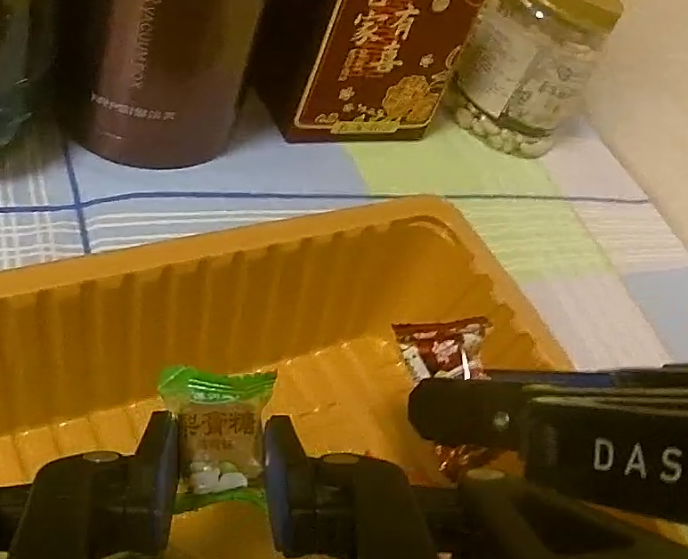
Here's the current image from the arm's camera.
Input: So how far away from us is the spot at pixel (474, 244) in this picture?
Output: 30.0 centimeters
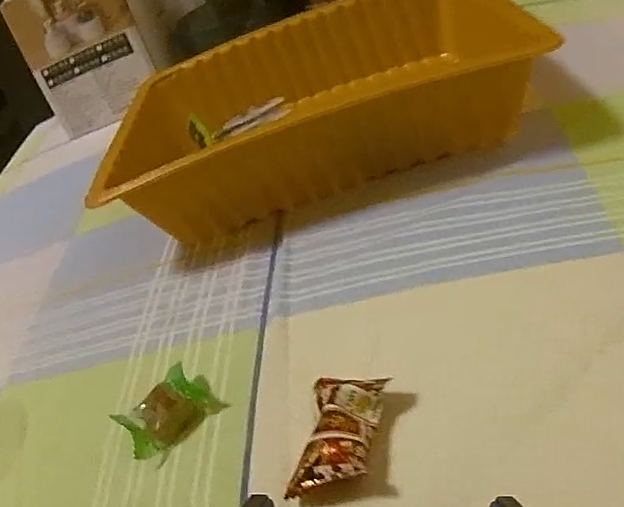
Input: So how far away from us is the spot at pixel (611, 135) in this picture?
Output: 31.8 centimeters
